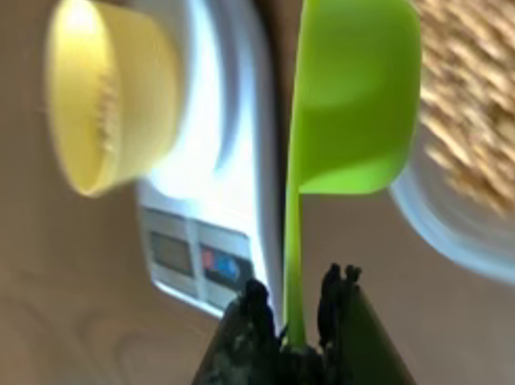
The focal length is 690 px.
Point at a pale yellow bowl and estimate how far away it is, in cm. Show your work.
Location: (110, 45)
Endpoints: (112, 7), (112, 186)
Size in the image = 186 - 7 = 179 px
Real size ≈ 10.0 cm
Depth = focal length × real size / size in the image = 690 × 10.0 / 179 = 38.5 cm
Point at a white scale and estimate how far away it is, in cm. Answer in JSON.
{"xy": [209, 194], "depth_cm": 40.9}
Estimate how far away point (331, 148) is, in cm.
12.2
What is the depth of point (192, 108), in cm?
38.8
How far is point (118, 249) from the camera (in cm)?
58.3
